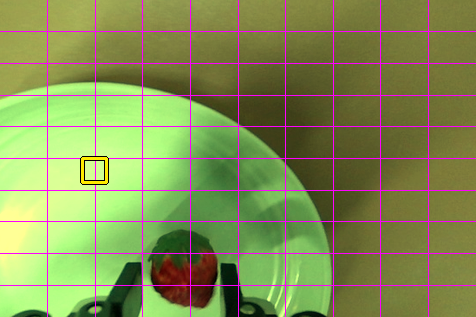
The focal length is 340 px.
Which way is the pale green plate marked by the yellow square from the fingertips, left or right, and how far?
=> 4.0 cm left
